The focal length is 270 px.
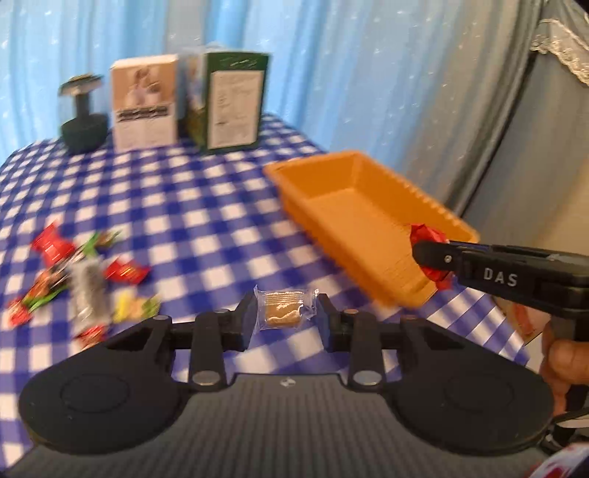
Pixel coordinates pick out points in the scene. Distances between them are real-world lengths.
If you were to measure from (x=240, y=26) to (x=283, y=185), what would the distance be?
59.6 centimetres

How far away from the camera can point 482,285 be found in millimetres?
108

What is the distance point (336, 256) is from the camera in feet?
1.118

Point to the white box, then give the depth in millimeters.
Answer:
[144, 100], 439 millimeters

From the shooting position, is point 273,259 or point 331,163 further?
point 331,163

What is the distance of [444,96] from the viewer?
0.894m

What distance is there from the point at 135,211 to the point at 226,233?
14.3 cm

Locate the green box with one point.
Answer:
(235, 103)

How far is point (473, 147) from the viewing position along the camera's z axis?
3.159ft

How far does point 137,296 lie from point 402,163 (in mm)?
1148

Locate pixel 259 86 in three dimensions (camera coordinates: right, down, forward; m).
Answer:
(-0.052, -0.272, 0.460)

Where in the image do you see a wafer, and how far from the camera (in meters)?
(283, 310), 0.146 meters

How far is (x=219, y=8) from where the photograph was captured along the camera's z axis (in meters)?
0.580

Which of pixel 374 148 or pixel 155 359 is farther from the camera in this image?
pixel 374 148

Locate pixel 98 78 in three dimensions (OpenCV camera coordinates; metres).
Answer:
(-0.394, -0.322, 0.404)

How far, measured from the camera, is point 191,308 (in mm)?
266

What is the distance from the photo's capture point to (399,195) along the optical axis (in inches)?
16.87

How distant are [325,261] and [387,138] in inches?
31.47

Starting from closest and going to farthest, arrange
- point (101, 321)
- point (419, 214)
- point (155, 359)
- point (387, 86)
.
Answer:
1. point (155, 359)
2. point (101, 321)
3. point (419, 214)
4. point (387, 86)

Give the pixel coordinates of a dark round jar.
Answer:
(83, 118)

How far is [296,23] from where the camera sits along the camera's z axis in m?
0.606
